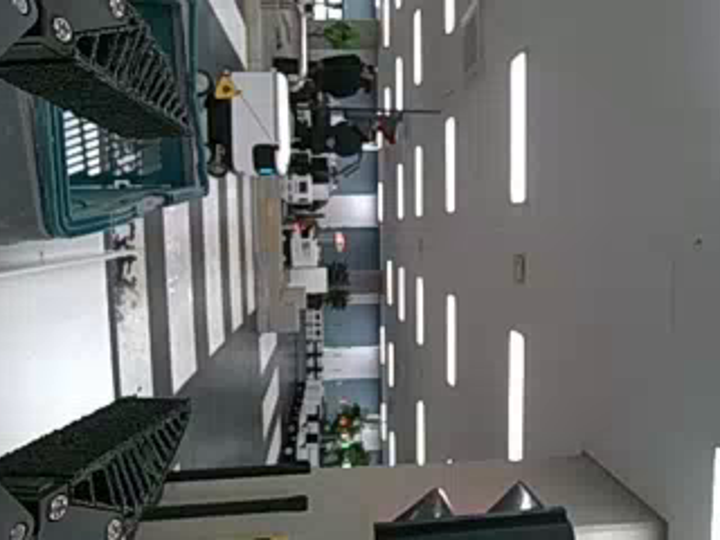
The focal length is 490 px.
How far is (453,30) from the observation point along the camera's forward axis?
6293 millimetres

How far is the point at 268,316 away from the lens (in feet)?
22.119

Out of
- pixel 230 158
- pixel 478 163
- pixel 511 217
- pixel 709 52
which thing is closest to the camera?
pixel 709 52

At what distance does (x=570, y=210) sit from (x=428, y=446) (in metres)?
6.096

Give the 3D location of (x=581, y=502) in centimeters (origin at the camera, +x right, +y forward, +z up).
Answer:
(120.8, 262.3, -127.2)

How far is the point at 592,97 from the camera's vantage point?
119.79 inches

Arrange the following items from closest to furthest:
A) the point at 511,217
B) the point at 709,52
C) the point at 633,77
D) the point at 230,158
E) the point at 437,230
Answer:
the point at 709,52
the point at 633,77
the point at 230,158
the point at 511,217
the point at 437,230

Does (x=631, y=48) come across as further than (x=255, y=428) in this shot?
No

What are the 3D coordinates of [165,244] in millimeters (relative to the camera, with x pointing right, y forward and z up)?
(-1208, 3051, 161)

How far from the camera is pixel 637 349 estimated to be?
8.644 ft

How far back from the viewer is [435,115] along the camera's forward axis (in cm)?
744.5

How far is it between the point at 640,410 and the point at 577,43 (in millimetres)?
2371

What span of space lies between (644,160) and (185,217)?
2910mm

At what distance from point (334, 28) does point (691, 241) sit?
440.69 inches

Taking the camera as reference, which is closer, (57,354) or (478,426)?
(57,354)

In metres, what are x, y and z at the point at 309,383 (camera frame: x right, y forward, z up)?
(-1.269, 12.349, -2.869)

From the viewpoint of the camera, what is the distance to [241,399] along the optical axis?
17.701 feet

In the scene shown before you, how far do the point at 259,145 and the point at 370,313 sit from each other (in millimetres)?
8907

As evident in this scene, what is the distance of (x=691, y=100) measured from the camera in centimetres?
218.4

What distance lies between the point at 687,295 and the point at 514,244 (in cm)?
221.2

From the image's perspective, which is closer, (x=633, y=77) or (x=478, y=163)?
(x=633, y=77)

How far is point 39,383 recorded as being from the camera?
493 mm

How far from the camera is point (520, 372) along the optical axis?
430.2cm
